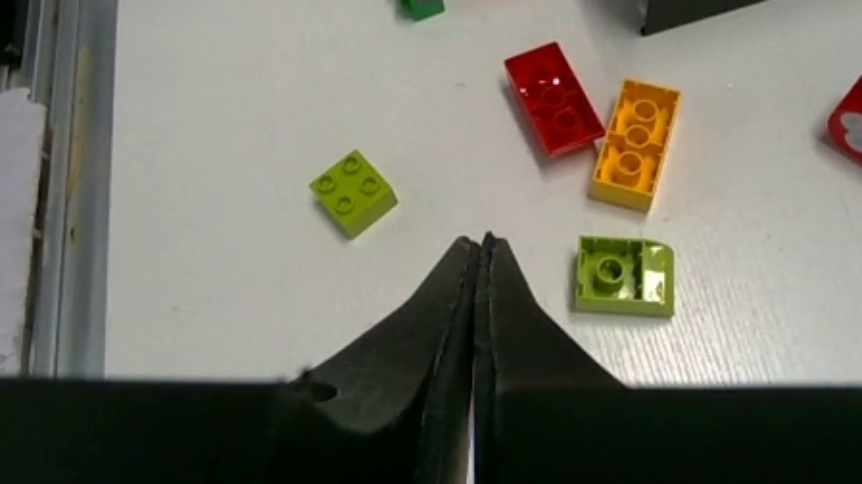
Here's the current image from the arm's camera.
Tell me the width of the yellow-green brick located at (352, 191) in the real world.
3.1cm
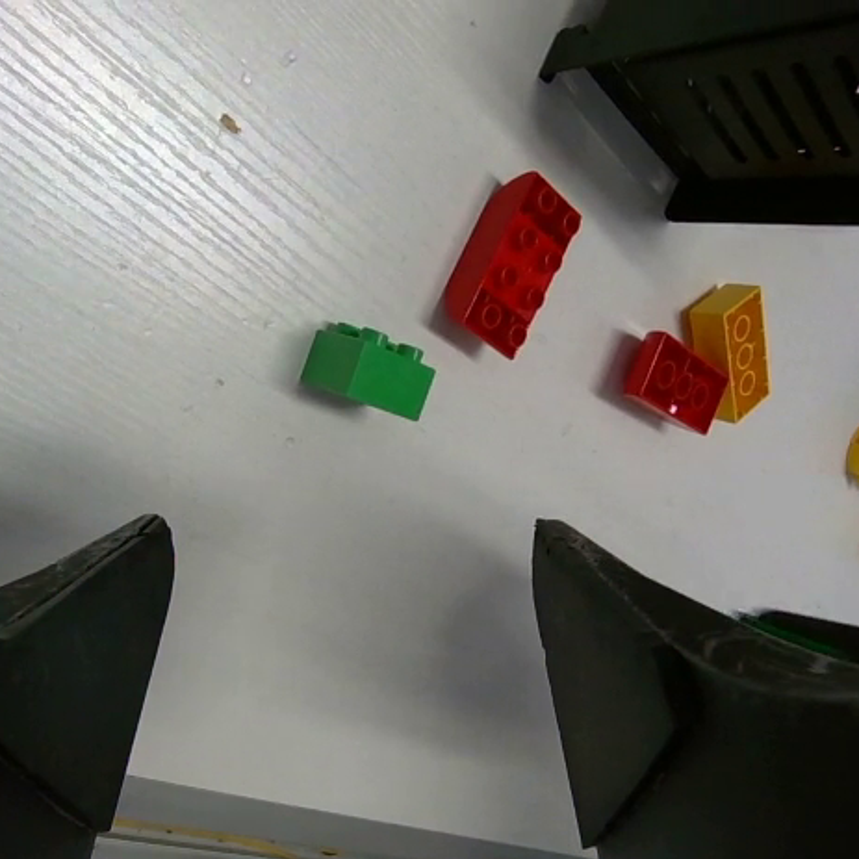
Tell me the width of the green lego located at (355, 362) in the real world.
2.4cm
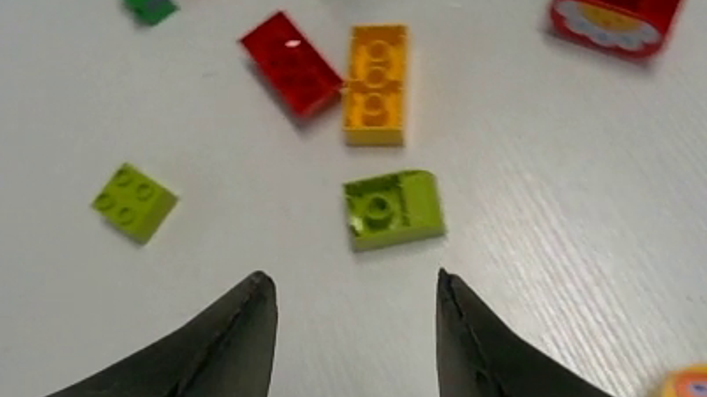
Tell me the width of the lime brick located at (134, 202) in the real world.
3.6cm
